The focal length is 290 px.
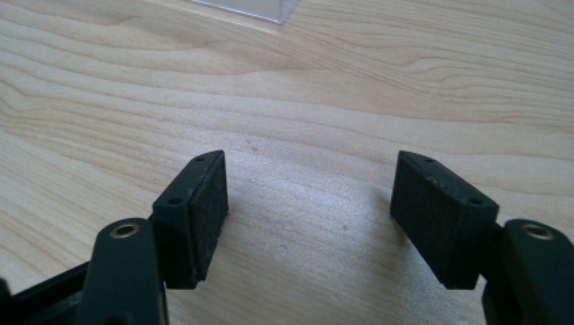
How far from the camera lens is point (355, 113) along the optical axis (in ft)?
0.415

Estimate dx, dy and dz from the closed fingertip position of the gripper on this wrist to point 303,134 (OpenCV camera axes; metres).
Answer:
(-0.001, -0.015, 0.011)

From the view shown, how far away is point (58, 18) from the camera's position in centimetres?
15.8

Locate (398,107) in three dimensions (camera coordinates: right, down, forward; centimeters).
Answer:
(5.1, -2.4, 12.8)

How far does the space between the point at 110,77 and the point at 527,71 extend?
0.653 feet

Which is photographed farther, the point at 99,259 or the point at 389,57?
the point at 389,57

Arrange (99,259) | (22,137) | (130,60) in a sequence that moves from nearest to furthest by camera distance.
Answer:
(99,259) → (22,137) → (130,60)

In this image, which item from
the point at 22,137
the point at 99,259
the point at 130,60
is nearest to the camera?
the point at 99,259

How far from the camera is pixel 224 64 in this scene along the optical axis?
0.141 metres

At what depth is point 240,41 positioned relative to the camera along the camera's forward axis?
149mm

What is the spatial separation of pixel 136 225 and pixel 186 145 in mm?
59

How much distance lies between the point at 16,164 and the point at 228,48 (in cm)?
10.2

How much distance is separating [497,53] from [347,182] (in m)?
0.110

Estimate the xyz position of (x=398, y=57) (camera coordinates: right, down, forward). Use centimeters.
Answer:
(5.7, -5.2, 14.4)

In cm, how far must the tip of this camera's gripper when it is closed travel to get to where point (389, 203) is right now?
3.2

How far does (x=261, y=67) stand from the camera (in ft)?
0.458

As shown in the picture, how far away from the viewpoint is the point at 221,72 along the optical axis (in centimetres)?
13.8

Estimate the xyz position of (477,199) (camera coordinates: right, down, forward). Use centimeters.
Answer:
(4.2, 0.8, 6.3)

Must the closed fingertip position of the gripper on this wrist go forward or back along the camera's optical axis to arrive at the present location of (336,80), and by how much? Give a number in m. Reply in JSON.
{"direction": "forward", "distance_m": 0.025}

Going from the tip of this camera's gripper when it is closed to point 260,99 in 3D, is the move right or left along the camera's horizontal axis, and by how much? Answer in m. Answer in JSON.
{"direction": "left", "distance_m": 0.019}

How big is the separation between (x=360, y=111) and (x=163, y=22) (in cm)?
11.6

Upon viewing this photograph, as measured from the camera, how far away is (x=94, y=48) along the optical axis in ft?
0.480

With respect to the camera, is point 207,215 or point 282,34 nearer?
point 207,215

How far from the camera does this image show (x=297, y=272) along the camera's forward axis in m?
0.095

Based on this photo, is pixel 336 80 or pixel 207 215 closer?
pixel 207 215

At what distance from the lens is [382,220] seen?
0.103 m

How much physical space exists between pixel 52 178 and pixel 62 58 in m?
0.068
